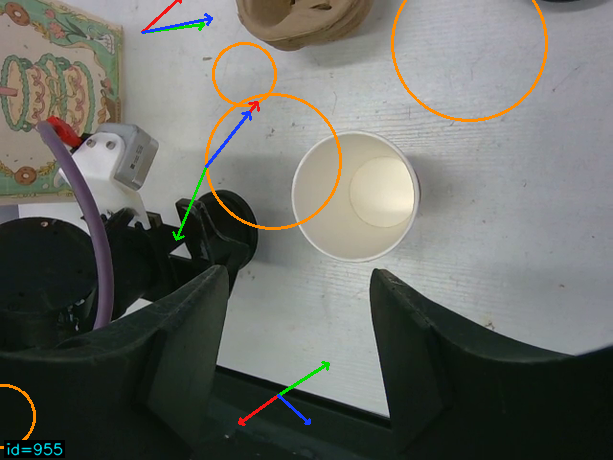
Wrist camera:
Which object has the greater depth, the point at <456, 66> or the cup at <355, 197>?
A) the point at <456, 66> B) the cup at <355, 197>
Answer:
B)
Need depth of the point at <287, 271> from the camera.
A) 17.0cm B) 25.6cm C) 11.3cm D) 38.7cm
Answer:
D)
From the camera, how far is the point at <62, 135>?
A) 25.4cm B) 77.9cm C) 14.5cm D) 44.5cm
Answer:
A)
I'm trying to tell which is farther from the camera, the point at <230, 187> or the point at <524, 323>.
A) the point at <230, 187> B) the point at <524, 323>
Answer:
A)
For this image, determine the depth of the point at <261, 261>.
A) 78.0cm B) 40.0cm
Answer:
B)
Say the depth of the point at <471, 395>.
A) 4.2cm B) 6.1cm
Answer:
B)
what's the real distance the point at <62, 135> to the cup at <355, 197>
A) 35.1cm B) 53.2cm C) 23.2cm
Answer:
C)
